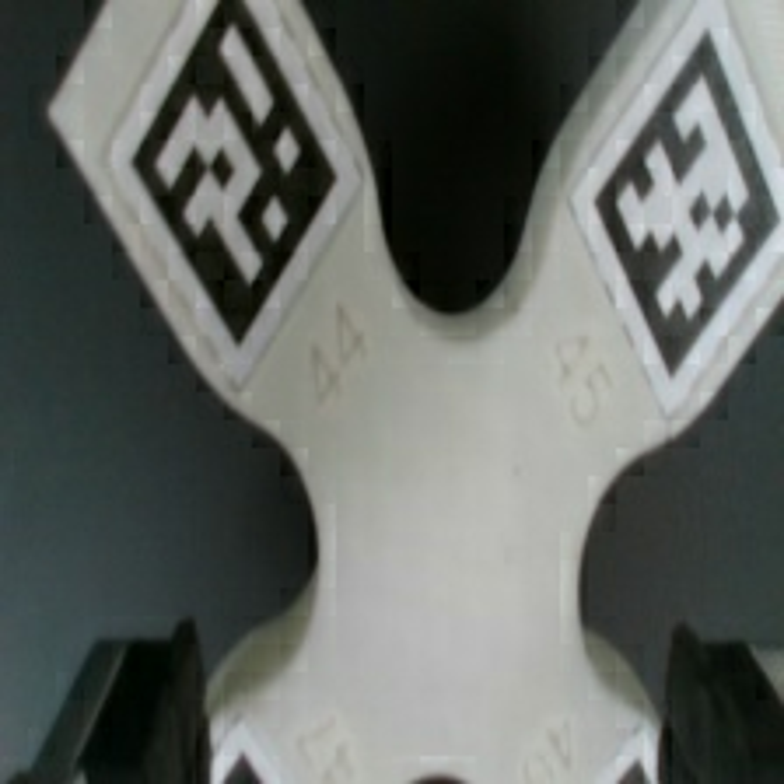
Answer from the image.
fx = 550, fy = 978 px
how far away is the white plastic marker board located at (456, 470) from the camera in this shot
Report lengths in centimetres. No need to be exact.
8
